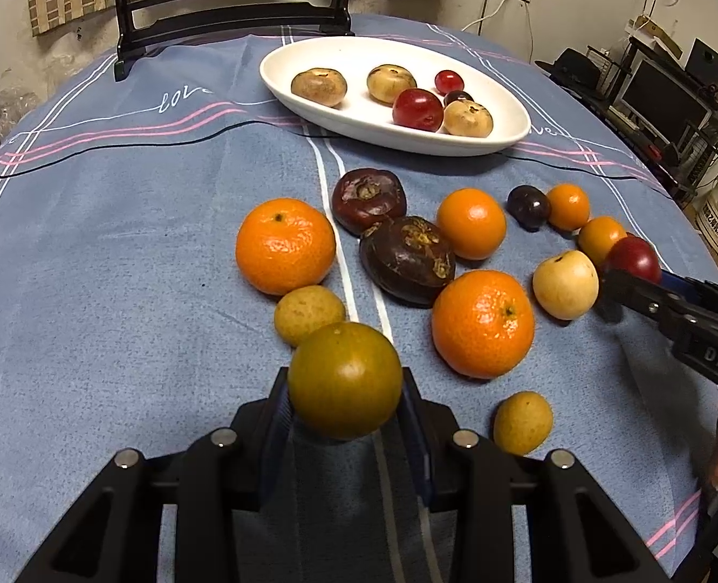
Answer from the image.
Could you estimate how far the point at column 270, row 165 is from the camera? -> About 19.7 cm
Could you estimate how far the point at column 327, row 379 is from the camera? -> About 9.4 cm
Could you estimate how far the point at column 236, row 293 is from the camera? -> About 14.6 cm
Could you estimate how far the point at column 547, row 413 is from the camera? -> About 11.3 cm
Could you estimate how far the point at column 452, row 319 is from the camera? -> About 12.2 cm
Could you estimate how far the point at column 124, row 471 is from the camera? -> About 5.6 cm
